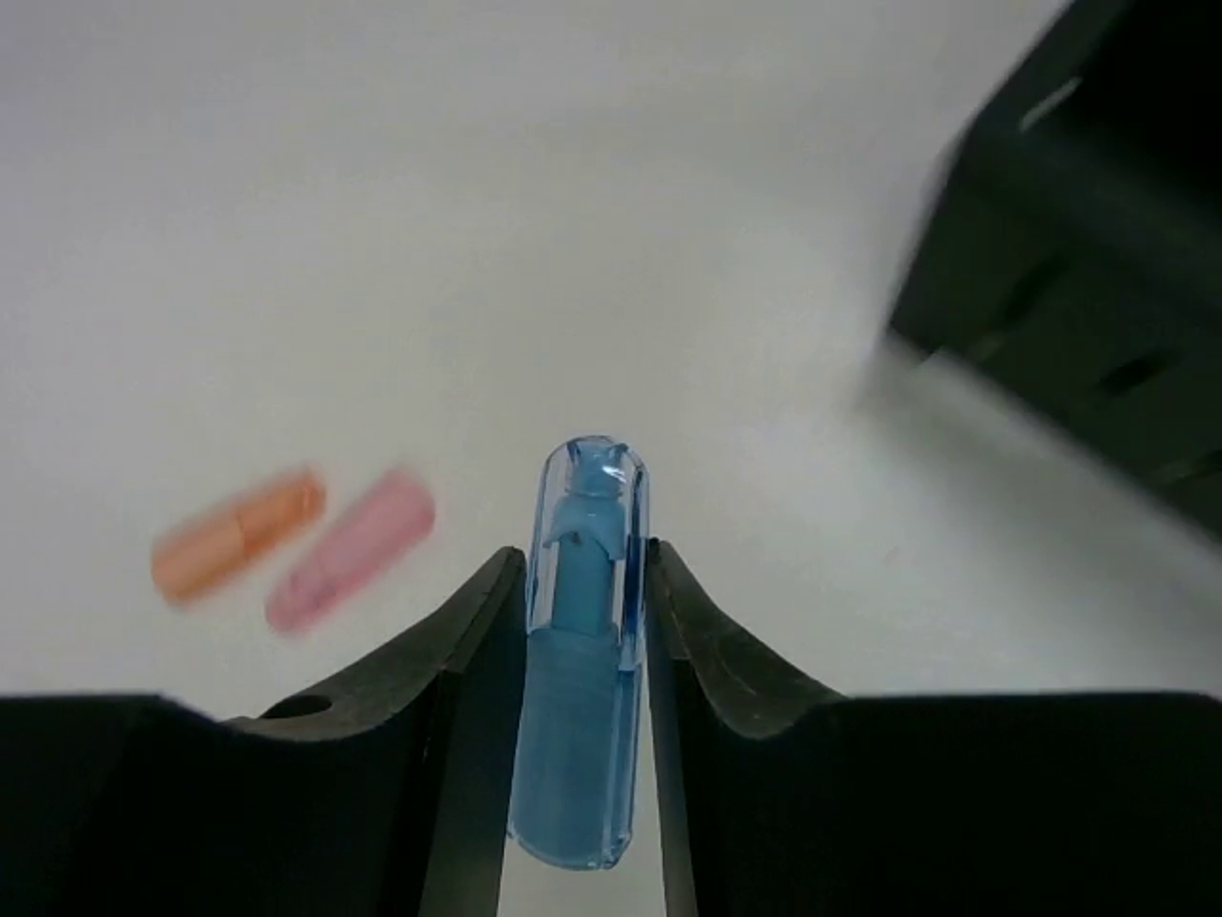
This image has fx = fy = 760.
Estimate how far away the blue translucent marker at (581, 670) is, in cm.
14.3
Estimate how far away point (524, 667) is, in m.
0.132
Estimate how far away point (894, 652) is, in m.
0.258
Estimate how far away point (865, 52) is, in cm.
28.9
